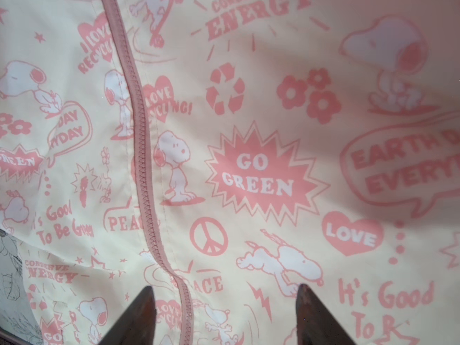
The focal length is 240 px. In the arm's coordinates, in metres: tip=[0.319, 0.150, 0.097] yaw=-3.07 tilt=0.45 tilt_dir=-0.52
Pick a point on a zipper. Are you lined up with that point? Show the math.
Zipper: at (142, 134)
Going straight down, the gripper lands at: (263, 227)
Error right in the picture ≈ -0.103 m
Error up in the picture ≈ 0.051 m
Picture right, in the arm's axes = (cos(yaw), sin(yaw)) = (cos(-3.07), sin(-3.07)) = (-0.997, -0.072)
Picture up, in the arm's axes = (-sin(yaw), cos(yaw)) = (0.072, -0.997)
Move = error right × picture right + error up × picture up = -0.103 × (-0.997, -0.072) + 0.051 × (0.072, -0.997) = (0.106, -0.043) m
New position = tip + move = (0.319, 0.150) + (0.106, -0.043) = (0.425, 0.107) m
Distance to move = √(0.106² + (-0.043)²) = 0.114 m
Lined up (within 0.02 m)? 0.114 ≥ 0.02, so no
